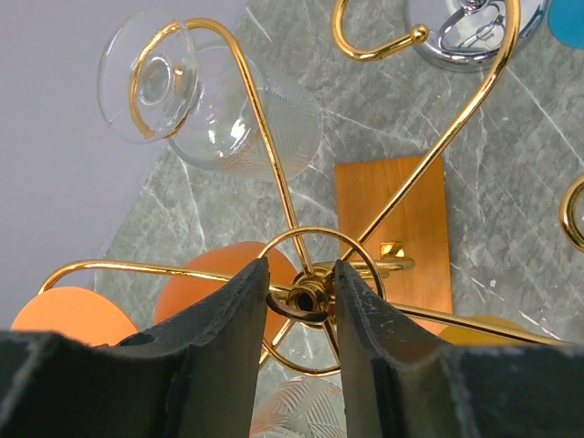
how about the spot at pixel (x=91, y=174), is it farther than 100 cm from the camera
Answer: no
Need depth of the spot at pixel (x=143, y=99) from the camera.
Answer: Approximately 0.177 m.
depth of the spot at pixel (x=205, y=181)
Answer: It's about 0.545 m away.
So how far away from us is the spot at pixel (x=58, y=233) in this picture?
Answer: About 0.526 m from the camera.
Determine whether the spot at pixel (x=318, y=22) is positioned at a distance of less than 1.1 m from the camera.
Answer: yes
